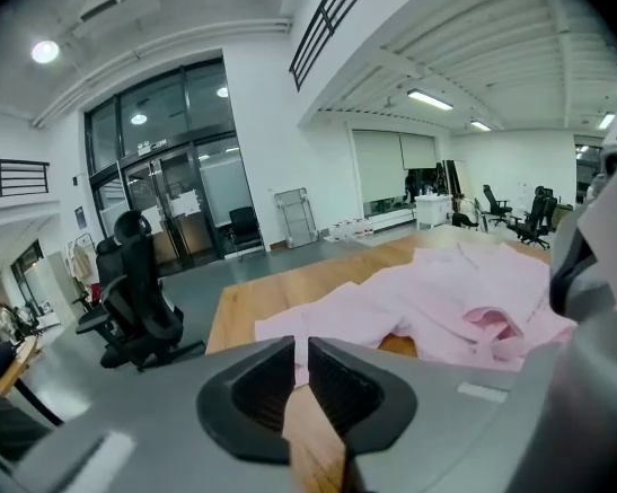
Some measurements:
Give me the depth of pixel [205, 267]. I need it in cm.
321.8 centimeters
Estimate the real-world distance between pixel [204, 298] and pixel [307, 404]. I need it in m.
2.458 meters
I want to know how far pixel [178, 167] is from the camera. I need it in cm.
278.5 centimeters
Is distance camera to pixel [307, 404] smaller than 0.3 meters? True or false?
true
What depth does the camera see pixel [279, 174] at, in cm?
323.0 centimeters
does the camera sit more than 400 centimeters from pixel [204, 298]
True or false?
false
